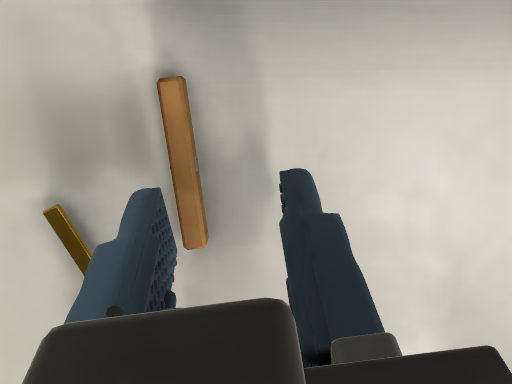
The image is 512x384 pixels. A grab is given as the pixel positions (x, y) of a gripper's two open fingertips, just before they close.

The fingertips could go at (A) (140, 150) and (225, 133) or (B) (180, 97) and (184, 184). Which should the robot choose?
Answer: A

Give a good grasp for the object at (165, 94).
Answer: [[147, 167], [225, 159]]

